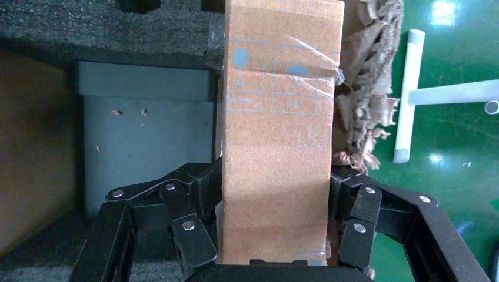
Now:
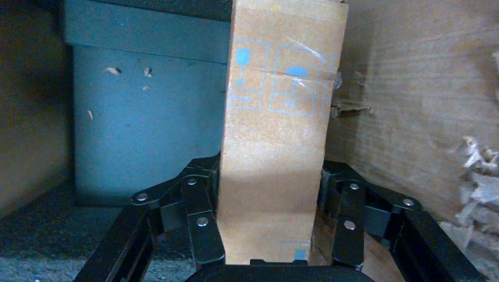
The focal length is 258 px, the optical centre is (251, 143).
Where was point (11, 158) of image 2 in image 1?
[33, 189]
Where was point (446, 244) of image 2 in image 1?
on the gripper
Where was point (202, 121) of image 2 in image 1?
[189, 149]
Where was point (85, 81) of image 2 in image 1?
[93, 123]
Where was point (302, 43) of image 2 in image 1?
moved
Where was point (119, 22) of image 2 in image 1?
[120, 76]
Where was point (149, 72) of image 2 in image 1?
[144, 112]
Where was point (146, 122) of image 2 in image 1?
[143, 152]
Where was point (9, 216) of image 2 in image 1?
[31, 238]
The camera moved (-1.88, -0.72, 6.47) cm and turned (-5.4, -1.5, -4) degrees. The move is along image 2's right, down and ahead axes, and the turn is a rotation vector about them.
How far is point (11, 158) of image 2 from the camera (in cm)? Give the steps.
Match in image 1: (33, 189)
Lens distortion: small
Corrected for the turn = (33, 189) rotated by (5.4, 1.5, 4) degrees = (45, 149)
Disparity in x = 45 - 11 = 34 px
Pixels from centre = 45 - 251 = -206 px
Depth = (focal length × move right - pixels from centre × move ahead) / disparity = (258 × (-1.88) - (-206) × 6.47) / 34 = (-485.04 - (-1332.82)) / 34 = 847.78 / 34 = 24.9 cm
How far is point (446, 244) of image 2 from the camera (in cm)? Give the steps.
Match in image 1: it moves with the camera, so can't triangulate
Depth by eye ≈ 8.4 cm
